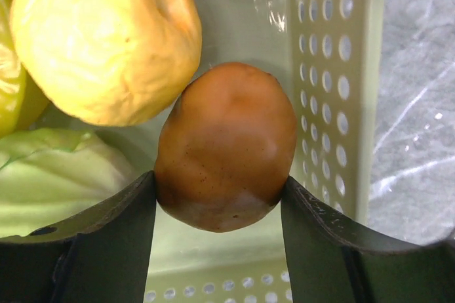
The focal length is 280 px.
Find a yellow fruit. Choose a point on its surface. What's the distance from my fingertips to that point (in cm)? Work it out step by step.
Where the fingertips would meet: at (222, 180), depth ≈ 14.9 cm
Yellow fruit: at (108, 42), depth ≈ 9.7 cm
Forward = object depth − fingertip depth = 9.7 − 14.9 = -5.2 cm
Right of the fingertips ≈ -3.7 cm
Down from the fingertips ≈ -5.4 cm
Straight-line distance = √(forward² + right² + down²) = √((-5.2)² + (-3.7)² + (-5.4)²) = 8.4 cm
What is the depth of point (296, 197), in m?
0.112
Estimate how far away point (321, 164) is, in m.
0.145
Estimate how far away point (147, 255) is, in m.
0.120
